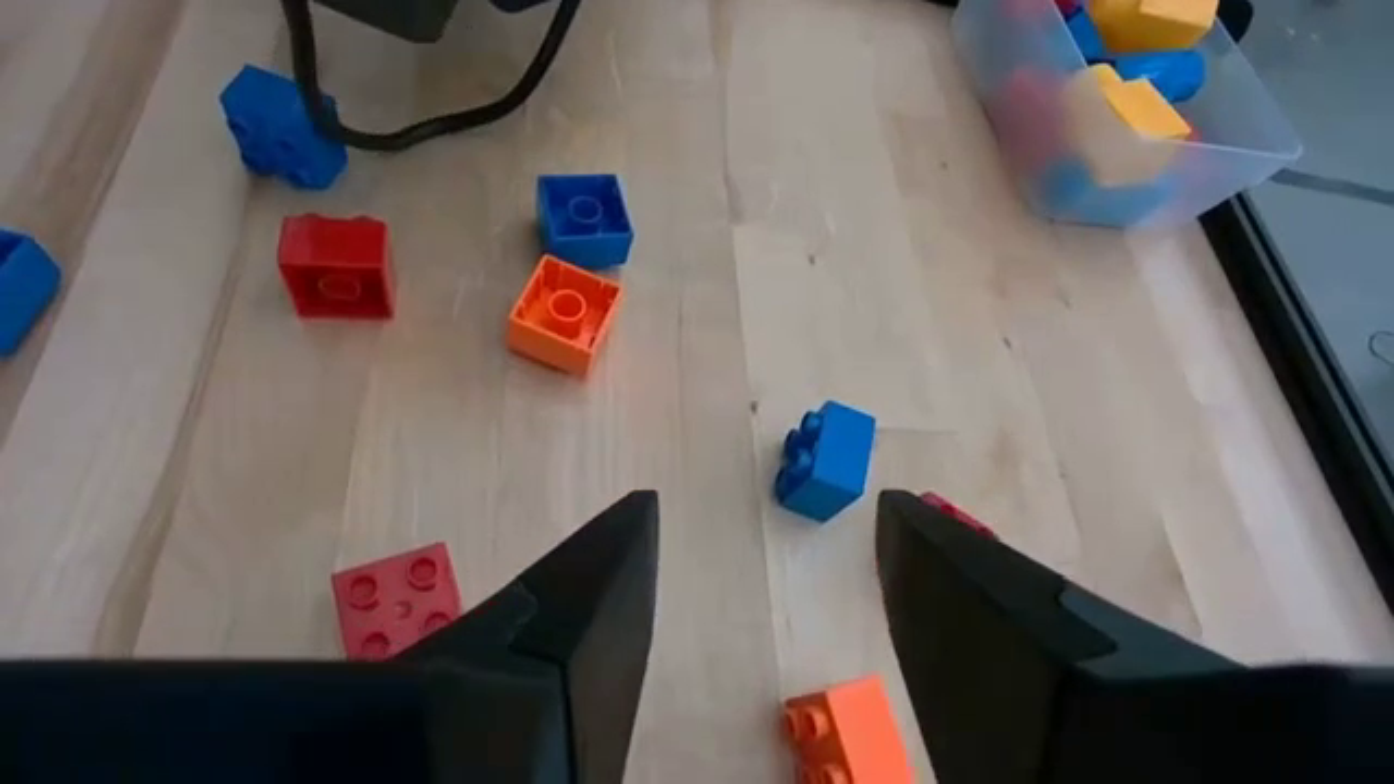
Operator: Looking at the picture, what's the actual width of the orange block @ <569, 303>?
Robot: 3.3 centimetres
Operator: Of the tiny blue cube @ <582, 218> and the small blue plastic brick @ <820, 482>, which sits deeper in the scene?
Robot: The tiny blue cube
